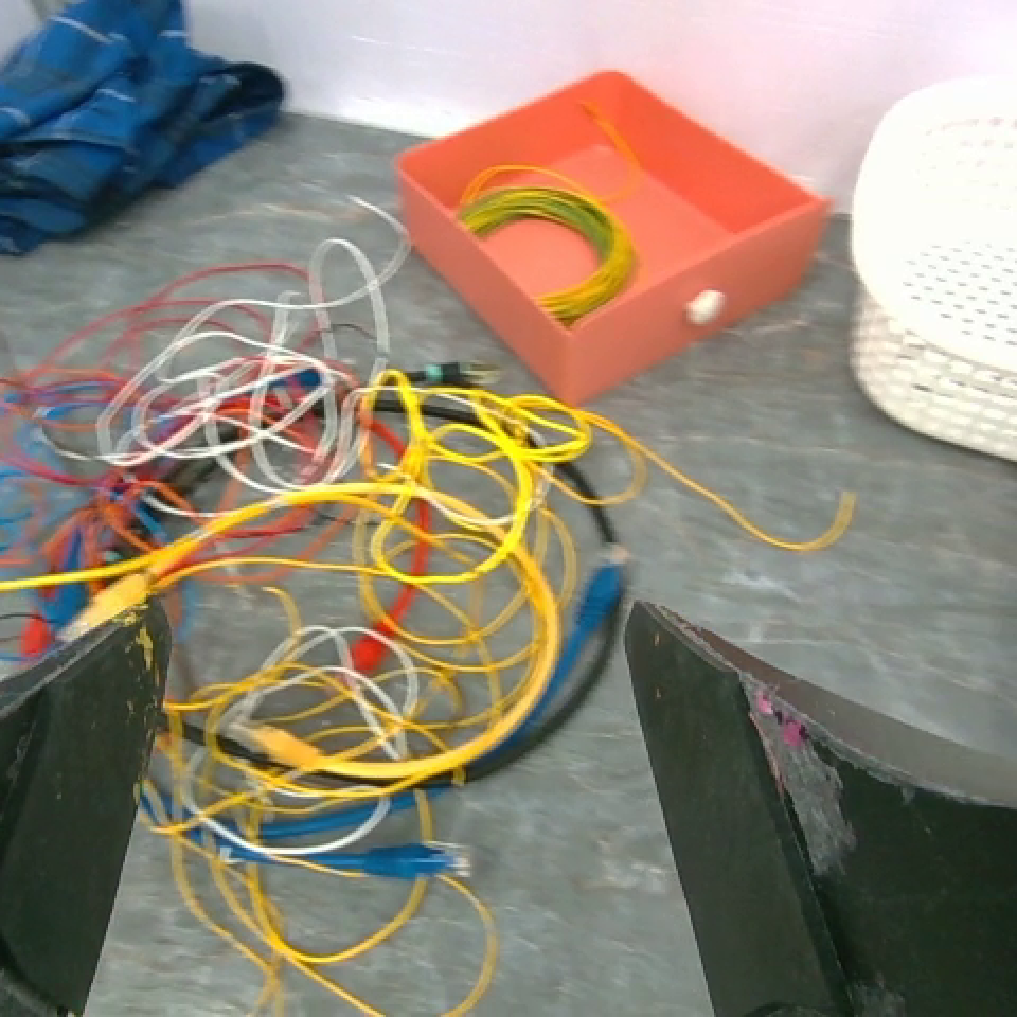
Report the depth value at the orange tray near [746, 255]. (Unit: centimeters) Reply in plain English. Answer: The orange tray near [746, 255] lies at roughly 46 centimeters from the camera.
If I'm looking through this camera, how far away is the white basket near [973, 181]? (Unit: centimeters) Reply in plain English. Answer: The camera sees the white basket near [973, 181] at a depth of 51 centimeters.
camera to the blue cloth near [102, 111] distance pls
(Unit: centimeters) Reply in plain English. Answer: The blue cloth near [102, 111] has a depth from the camera of 58 centimeters.
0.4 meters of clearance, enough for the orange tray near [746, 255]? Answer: yes
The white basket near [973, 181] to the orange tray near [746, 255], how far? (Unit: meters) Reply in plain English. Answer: The distance from the white basket near [973, 181] to the orange tray near [746, 255] is 0.19 meters.
